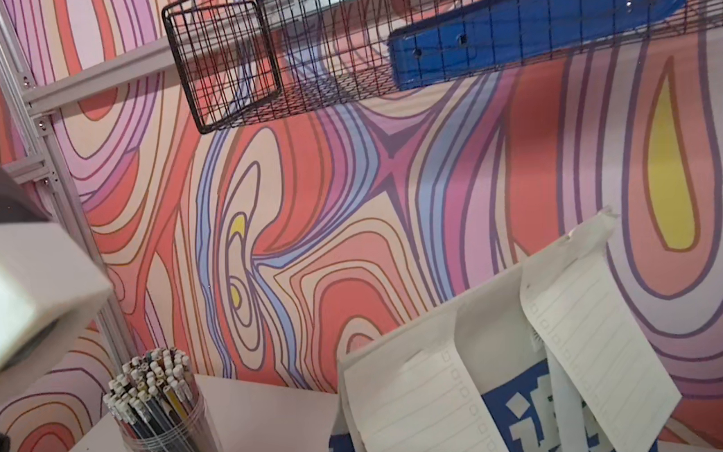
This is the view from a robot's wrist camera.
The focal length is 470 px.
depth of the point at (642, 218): 48.2 centimetres
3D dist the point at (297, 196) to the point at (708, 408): 44.2 centimetres
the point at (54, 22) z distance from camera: 57.5 centimetres
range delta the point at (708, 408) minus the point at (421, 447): 24.9 centimetres
